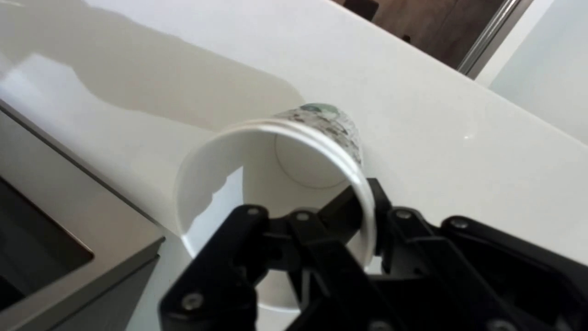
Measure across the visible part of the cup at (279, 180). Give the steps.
Actual span: about 8.8 cm
Opposite edges: (178, 175), (369, 186)
Span in the image = sqrt((369 - 178)^2 + (186 - 175)^2) = 191 px
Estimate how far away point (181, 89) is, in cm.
32.9
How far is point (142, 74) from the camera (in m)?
0.340
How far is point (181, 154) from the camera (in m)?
0.349
